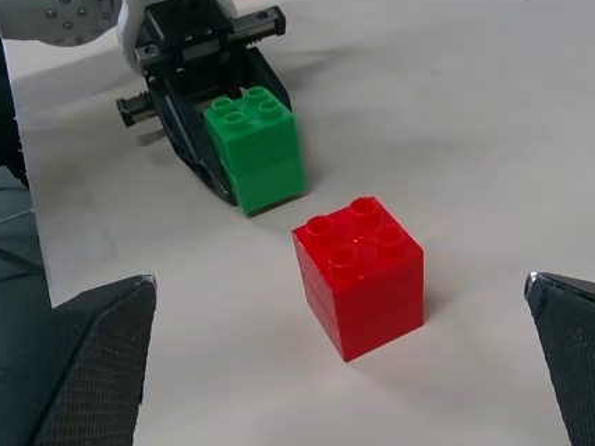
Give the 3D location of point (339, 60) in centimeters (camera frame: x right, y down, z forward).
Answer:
(2.5, -9.7, 33.2)

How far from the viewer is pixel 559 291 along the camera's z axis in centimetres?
9.0

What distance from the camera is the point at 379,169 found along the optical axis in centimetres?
25.1

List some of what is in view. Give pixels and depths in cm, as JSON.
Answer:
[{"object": "red cube", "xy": [361, 276], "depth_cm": 15.9}]

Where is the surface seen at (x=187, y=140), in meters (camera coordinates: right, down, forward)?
(-0.050, -0.037, 0.248)

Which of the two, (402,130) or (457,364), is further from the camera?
(402,130)

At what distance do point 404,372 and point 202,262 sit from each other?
92 millimetres

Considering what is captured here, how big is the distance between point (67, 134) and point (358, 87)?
0.168 metres

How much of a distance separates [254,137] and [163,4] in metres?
0.089

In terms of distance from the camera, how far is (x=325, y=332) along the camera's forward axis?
18.8 cm

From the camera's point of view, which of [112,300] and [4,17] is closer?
[112,300]

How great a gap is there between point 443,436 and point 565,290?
0.083 meters

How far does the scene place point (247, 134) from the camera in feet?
0.709

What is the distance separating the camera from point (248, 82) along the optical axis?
0.283m

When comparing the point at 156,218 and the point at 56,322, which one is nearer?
the point at 56,322

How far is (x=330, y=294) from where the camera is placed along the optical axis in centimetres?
15.9

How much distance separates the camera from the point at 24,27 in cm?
29.6

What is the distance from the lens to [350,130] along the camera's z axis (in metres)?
0.278
